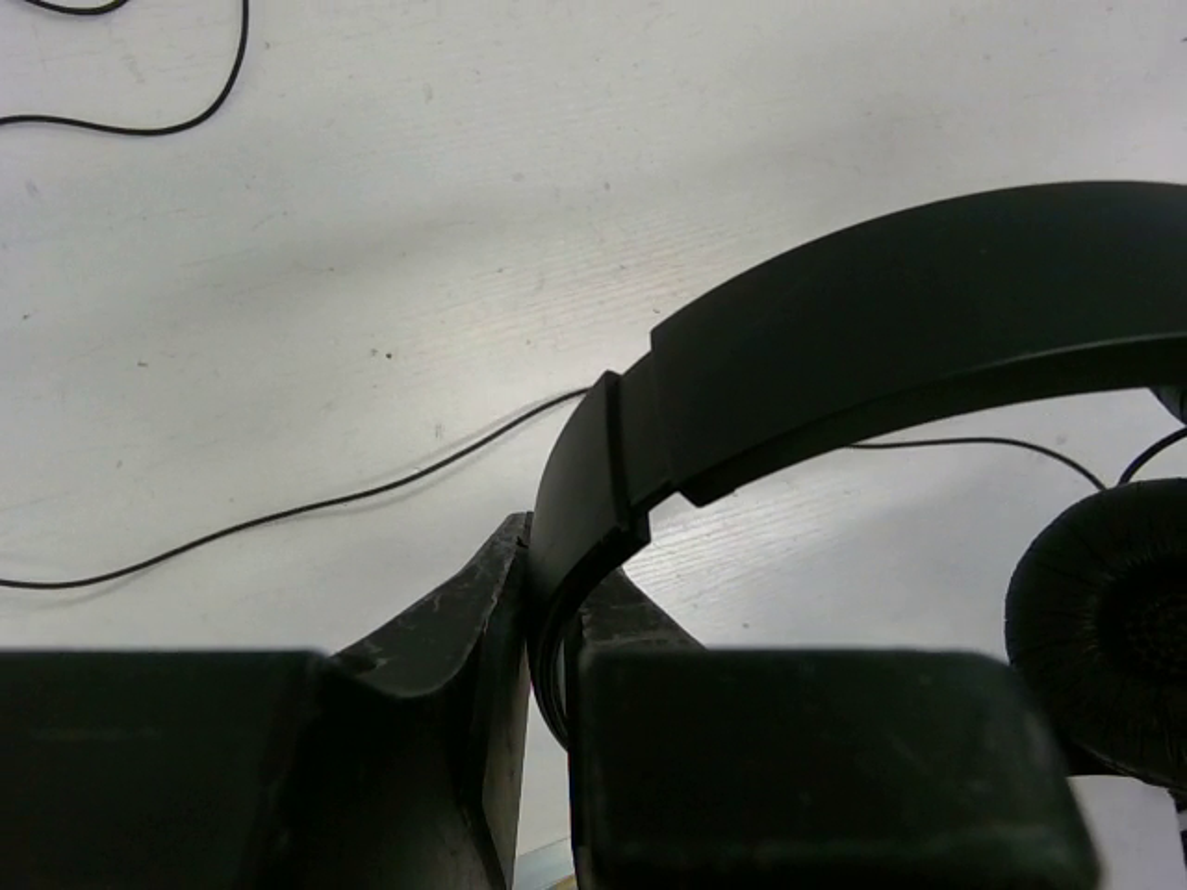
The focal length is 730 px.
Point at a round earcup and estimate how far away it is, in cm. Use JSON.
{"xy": [1098, 584], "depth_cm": 16.4}
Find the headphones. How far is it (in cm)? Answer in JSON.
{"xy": [1041, 292], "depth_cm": 6.4}
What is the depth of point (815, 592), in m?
0.367
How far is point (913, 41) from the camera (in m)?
0.369
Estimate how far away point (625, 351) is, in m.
0.345
